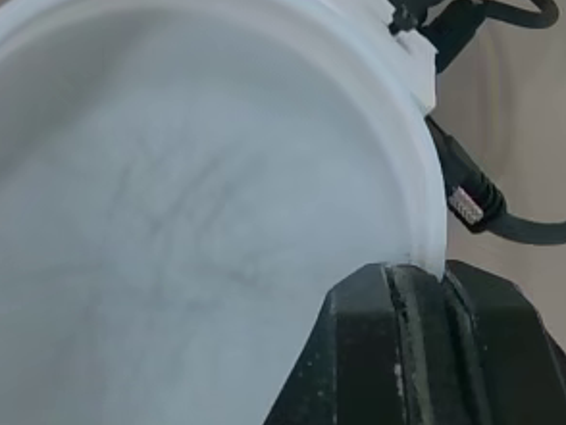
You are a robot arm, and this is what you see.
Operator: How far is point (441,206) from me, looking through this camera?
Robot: around 0.102 meters
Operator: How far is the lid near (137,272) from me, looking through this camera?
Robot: around 0.114 meters
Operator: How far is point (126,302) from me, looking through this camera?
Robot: around 0.114 meters
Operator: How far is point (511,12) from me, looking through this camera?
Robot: around 0.241 meters
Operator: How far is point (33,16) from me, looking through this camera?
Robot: around 0.091 meters
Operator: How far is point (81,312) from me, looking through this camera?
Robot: around 0.112 meters
